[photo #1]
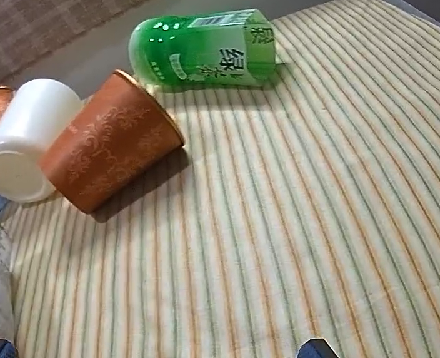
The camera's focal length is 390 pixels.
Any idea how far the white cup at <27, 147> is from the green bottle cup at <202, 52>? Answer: 15.5 centimeters.
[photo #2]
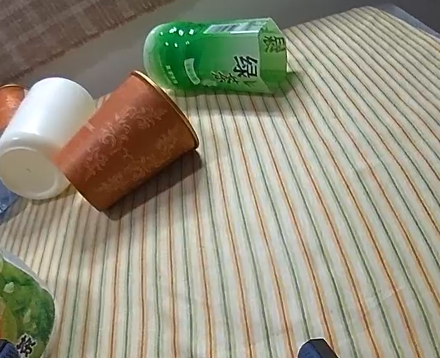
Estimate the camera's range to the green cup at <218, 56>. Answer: 30.5 centimeters.
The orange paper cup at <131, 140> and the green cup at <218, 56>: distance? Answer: 11.2 centimeters.
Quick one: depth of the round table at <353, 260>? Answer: 18.5 centimeters.
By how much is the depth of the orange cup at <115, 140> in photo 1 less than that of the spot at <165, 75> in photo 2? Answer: 10.1 centimeters.
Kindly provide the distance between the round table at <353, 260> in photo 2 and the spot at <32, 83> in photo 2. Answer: 43.3 centimeters.
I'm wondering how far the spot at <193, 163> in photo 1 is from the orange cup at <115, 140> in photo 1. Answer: 5.8 centimeters.
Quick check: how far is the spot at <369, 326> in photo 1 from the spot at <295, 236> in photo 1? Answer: 6.3 centimeters.
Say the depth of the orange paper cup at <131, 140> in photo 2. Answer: 24.6 centimeters.
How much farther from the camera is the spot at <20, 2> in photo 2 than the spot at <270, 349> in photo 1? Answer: 21.9 centimeters.
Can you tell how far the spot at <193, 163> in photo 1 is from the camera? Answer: 26.9 centimeters.
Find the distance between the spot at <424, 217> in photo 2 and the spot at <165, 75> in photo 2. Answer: 24.6 centimeters.
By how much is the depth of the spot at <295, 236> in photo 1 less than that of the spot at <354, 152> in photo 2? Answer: 4.3 centimeters.
